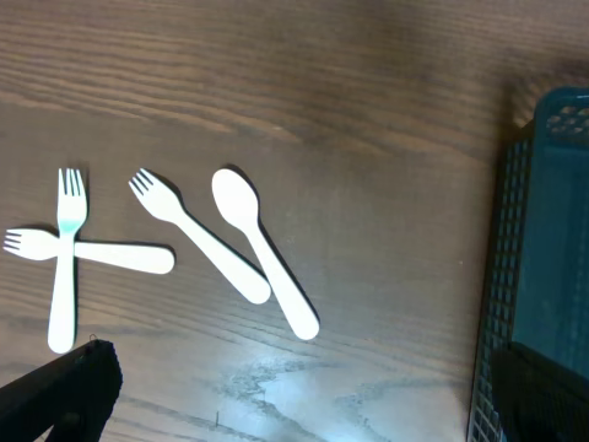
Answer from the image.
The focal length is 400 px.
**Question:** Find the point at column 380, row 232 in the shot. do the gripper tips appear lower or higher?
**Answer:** lower

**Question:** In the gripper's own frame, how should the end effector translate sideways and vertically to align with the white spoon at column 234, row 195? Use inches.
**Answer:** left by 2.2 inches and down by 2.3 inches

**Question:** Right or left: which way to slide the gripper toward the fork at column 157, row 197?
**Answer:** left

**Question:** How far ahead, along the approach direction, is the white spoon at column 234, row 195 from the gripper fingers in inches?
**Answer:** approximately 9.8 inches

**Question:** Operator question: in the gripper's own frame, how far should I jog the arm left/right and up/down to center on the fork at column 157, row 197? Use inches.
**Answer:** left by 4.9 inches and down by 2.4 inches

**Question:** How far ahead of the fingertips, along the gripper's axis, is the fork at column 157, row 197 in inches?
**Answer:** approximately 9.9 inches

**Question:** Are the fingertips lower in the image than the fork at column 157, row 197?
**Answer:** yes

